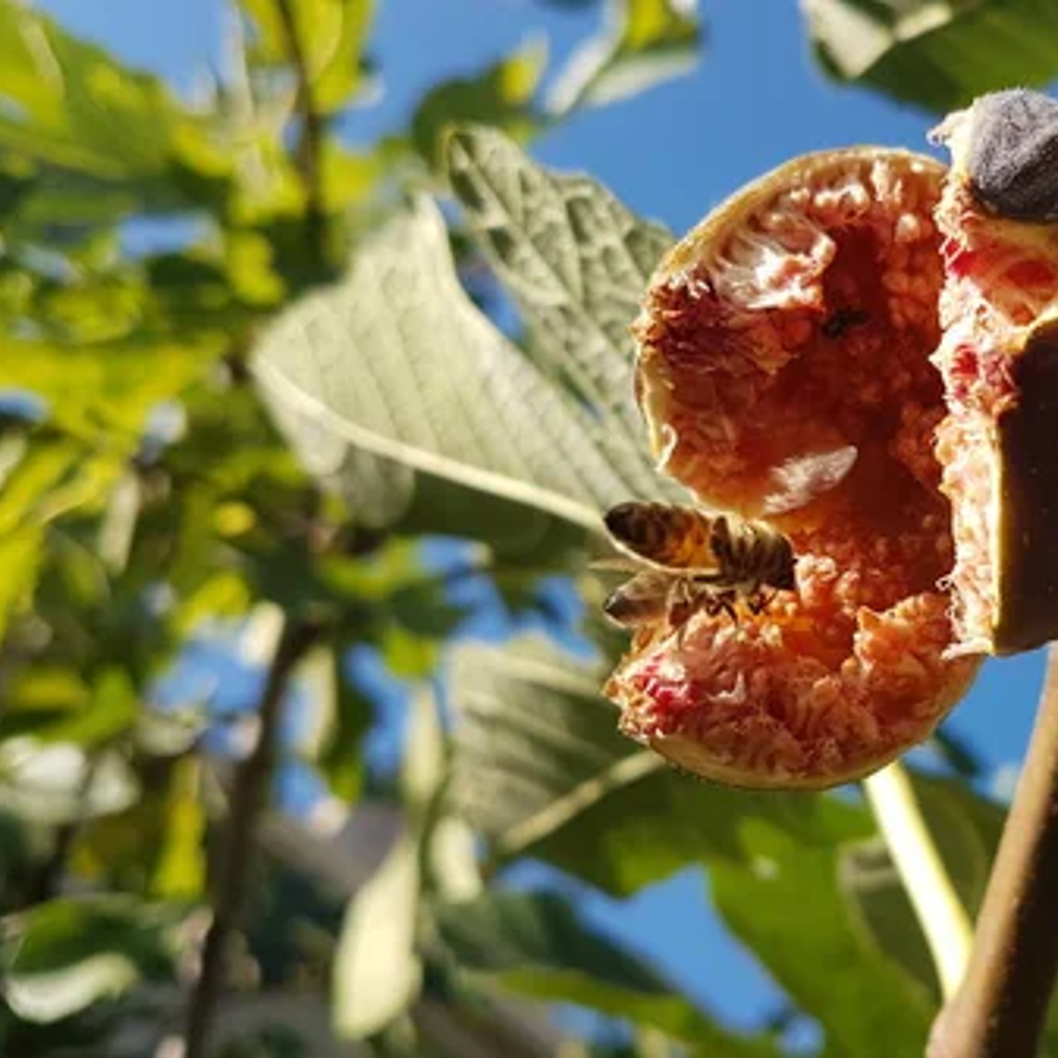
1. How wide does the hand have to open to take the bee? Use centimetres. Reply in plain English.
I'd put it at 0.9 cm.
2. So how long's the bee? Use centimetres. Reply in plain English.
Approximately 1.3 cm.
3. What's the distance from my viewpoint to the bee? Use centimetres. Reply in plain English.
Close to 23.0 cm.
